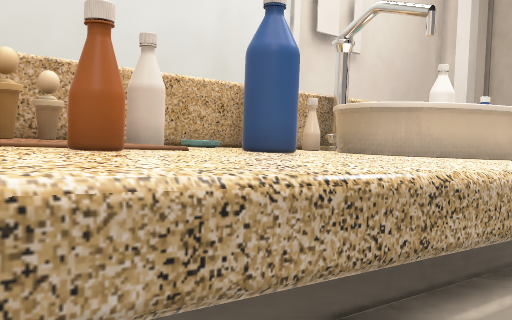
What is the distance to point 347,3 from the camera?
2.133 meters

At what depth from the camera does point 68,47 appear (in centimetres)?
132.4

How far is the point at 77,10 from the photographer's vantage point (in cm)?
133.4

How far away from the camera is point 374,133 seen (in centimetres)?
82.5

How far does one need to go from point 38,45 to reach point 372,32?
1.516 m

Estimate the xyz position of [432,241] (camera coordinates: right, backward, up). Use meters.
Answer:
(0.104, -0.283, -0.048)

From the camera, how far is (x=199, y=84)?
0.994 m

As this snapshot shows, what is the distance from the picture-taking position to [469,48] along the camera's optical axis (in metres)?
2.451

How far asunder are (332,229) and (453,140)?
0.631 m

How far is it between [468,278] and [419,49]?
2.292 metres

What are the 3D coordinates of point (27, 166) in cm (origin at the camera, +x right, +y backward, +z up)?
(-8.7, -18.4, -0.2)

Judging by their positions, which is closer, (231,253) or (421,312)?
(231,253)

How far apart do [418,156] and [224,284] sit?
67.0 cm

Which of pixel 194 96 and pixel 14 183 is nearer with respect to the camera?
pixel 14 183

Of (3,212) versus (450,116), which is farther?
(450,116)

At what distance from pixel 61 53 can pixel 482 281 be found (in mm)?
1226

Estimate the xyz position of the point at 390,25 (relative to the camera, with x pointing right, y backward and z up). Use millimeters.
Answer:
(653, -2337, 653)

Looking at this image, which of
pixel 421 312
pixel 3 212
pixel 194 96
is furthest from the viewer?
pixel 194 96

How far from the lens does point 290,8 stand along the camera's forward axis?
1834 mm

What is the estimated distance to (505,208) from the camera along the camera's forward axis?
1.123 feet

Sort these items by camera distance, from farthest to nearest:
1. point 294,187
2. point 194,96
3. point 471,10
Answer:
point 471,10, point 194,96, point 294,187

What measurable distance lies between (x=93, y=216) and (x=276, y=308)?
15.2 cm

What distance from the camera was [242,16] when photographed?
1693mm
